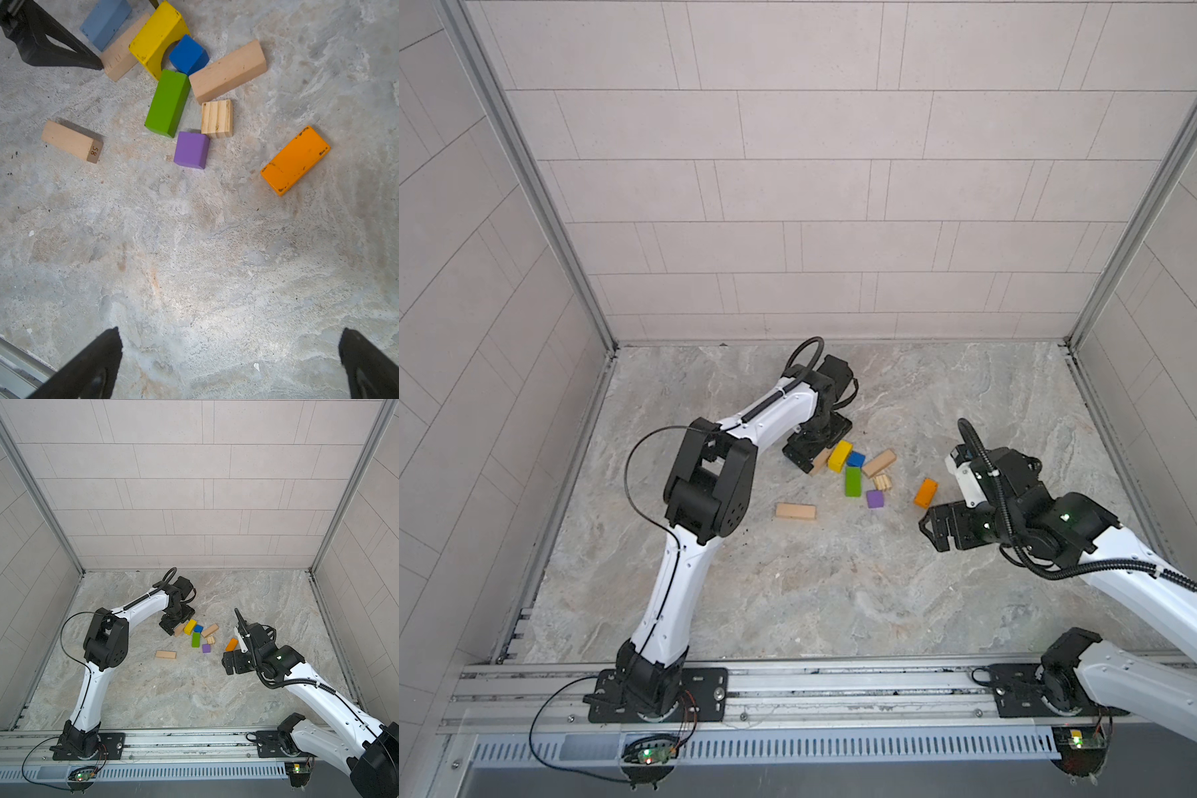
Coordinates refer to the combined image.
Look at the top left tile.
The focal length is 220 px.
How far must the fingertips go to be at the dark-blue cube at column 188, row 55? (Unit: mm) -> About 248 mm from the dark-blue cube at column 188, row 55.
